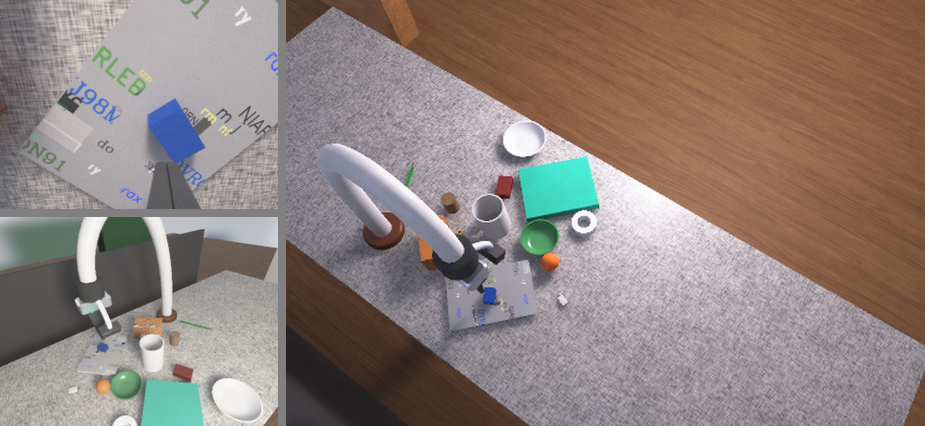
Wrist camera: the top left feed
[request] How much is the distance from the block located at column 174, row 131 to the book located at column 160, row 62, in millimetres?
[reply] 43
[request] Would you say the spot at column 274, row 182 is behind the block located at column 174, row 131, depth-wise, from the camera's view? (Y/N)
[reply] Y
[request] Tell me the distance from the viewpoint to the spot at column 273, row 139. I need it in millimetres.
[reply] 135
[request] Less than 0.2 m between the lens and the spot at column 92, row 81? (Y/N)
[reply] Y
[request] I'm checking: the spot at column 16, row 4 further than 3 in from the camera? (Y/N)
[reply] Y
